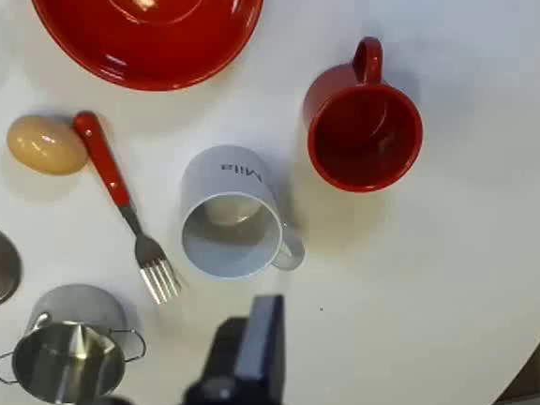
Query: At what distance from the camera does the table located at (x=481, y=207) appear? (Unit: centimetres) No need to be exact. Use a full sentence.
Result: From the viewpoint of this photo, the table located at (x=481, y=207) is 66 cm away.
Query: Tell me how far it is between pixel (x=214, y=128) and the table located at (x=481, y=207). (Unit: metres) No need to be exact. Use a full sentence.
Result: The distance separating pixel (x=214, y=128) and the table located at (x=481, y=207) is roughly 0.27 m.
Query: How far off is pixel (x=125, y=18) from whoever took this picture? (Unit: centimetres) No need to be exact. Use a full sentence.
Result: Seen from the camera, pixel (x=125, y=18) lies at a depth of 56 cm.
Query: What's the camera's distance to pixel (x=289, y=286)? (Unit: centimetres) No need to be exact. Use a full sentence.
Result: The distance from the camera to pixel (x=289, y=286) is 68 cm.
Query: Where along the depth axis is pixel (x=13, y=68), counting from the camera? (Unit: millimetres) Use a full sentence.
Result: Looking through the camera, pixel (x=13, y=68) is about 574 mm away.
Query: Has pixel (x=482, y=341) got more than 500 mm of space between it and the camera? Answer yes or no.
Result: yes
